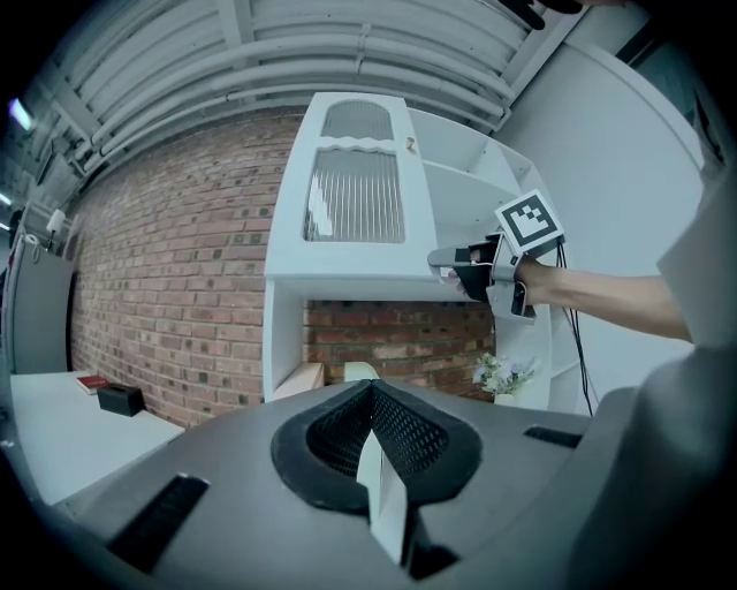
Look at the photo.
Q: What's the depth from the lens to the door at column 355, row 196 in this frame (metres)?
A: 0.316
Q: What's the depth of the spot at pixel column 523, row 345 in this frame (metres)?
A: 0.449
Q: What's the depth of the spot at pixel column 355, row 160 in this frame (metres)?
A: 0.334
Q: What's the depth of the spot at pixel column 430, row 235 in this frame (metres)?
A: 0.314
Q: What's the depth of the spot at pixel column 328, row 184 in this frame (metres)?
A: 0.313
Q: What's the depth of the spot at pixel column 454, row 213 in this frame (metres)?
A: 0.582
